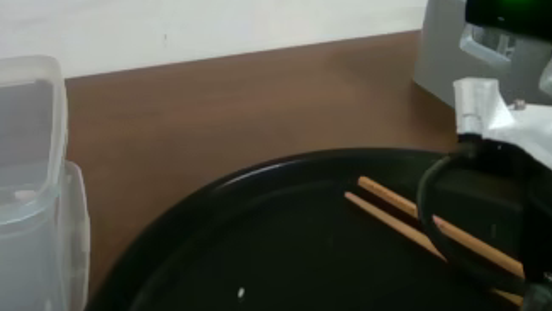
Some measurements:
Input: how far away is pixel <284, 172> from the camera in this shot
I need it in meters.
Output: About 0.414 m
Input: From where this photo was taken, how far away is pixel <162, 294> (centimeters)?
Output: About 32.9 cm
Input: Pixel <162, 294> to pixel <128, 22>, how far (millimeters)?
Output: About 358 mm
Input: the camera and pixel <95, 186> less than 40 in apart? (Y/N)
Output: Y
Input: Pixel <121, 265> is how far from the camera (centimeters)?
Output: About 32.5 cm
